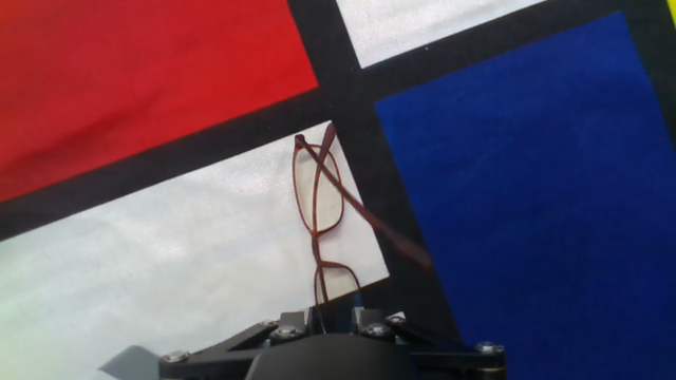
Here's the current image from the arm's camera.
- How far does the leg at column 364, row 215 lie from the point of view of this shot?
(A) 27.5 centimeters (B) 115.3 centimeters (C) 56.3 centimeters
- A
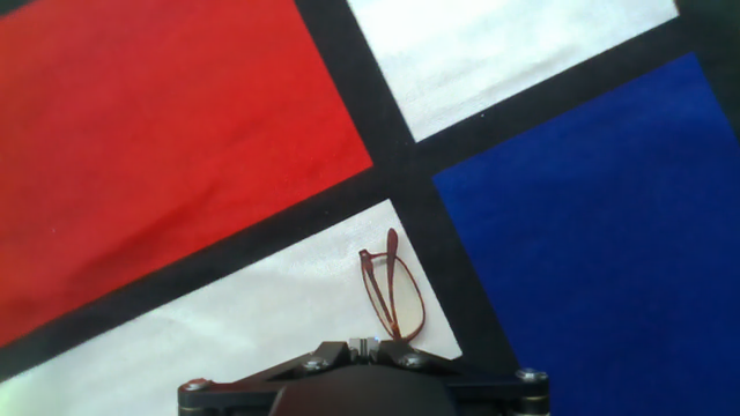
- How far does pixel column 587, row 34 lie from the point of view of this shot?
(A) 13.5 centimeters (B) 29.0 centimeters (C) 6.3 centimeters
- B
